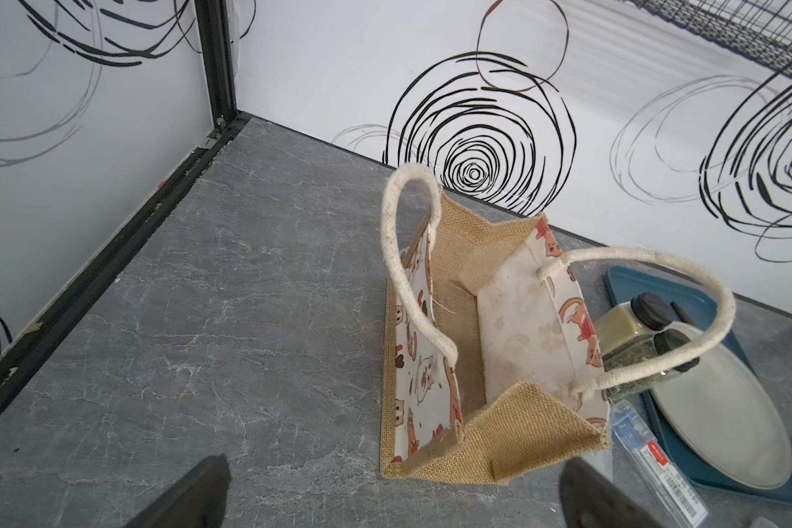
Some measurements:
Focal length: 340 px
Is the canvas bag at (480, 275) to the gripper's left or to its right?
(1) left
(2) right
(2) right
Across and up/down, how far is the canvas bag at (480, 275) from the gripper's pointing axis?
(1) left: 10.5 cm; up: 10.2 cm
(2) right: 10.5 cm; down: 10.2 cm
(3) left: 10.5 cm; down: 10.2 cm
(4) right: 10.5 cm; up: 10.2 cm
(2) right: 10.5 cm; down: 10.2 cm
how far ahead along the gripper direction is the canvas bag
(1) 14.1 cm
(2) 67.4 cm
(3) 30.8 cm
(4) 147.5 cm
(3) 30.8 cm
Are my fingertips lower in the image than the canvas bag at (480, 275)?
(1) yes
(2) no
(1) yes
